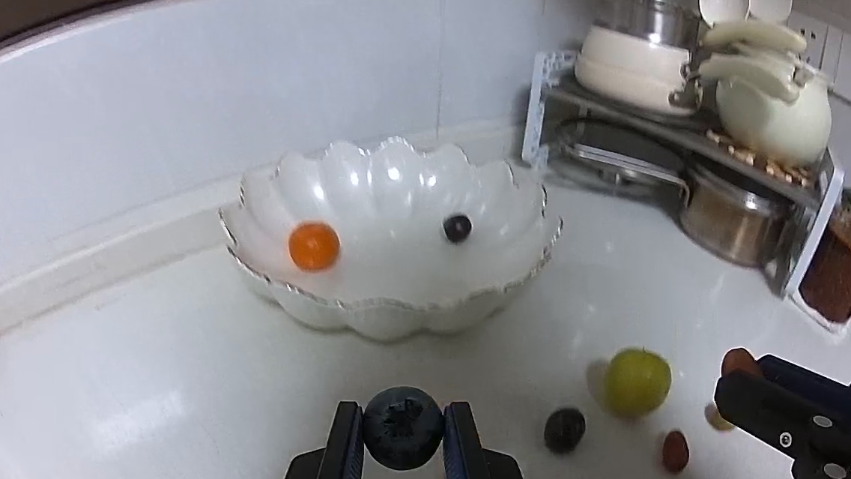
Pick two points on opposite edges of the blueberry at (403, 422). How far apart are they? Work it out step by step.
Real size ≈ 2.3 cm
Endpoints: (403, 386), (403, 471)
Size in pixels = 471 - 386 = 85 px
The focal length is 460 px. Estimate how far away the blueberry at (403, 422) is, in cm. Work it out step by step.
Depth = focal length · real size / size in pixels = 460 · 2.3 / 85 = 12.4 cm
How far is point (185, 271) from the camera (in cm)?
41.8
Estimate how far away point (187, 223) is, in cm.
42.4
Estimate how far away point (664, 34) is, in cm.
40.9
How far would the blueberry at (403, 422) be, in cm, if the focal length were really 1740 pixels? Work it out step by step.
Depth = focal length · real size / size in pixels = 1740 · 2.3 / 85 = 47.1 cm
